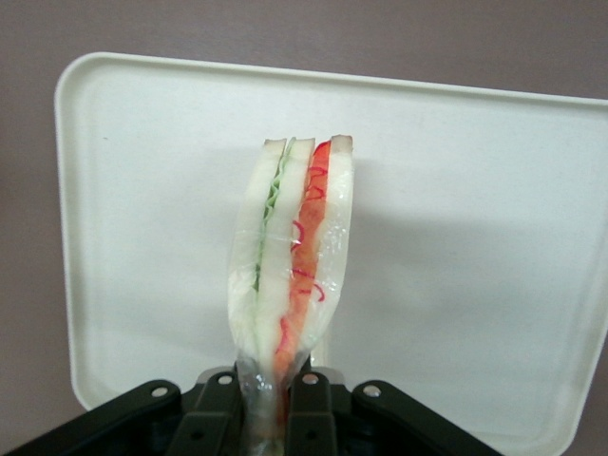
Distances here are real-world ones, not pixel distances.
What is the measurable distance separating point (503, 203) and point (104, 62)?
27.5cm

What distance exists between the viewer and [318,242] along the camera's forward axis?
138mm

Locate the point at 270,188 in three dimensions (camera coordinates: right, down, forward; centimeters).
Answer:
(-1.5, -1.9, 15.5)

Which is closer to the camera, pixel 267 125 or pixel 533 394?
pixel 267 125

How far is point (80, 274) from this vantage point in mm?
267

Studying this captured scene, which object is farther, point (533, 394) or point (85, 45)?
point (533, 394)

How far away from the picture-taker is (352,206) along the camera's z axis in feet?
0.812

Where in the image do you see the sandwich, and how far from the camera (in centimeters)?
(293,256), 13.6 centimeters

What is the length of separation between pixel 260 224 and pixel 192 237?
129 mm

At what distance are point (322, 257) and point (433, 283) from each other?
0.493 feet

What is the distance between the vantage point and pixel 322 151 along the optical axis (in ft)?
0.543

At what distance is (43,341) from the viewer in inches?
11.17

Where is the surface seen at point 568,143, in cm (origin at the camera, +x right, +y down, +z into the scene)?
(16.7, -5.7, 23.3)

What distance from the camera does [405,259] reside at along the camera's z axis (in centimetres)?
25.4

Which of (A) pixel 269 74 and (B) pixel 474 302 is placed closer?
(A) pixel 269 74

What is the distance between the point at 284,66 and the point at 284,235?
13.9 centimetres

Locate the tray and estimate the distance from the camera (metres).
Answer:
(475, 237), 0.249 metres

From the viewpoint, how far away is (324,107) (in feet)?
0.770

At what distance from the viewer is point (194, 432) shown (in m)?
0.087
